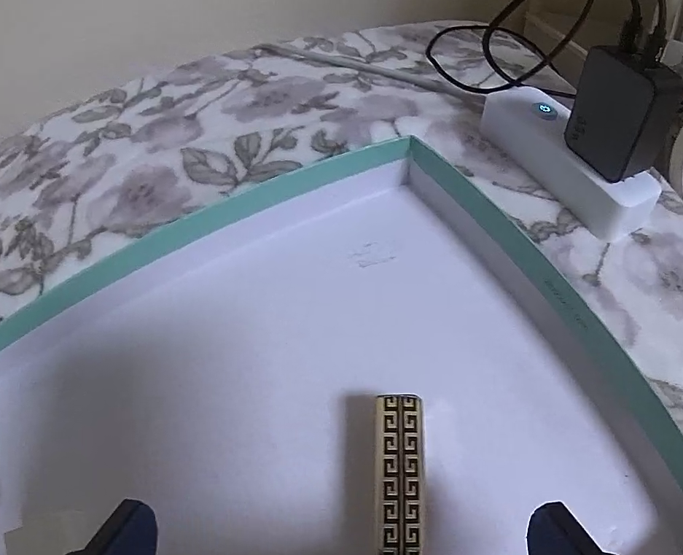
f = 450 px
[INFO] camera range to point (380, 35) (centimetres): 39.0
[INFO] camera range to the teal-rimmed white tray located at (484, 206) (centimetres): 19.0
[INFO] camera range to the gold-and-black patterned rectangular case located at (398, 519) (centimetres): 11.5
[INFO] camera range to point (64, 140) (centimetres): 32.6
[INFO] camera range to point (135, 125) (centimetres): 31.6
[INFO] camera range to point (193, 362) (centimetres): 17.7
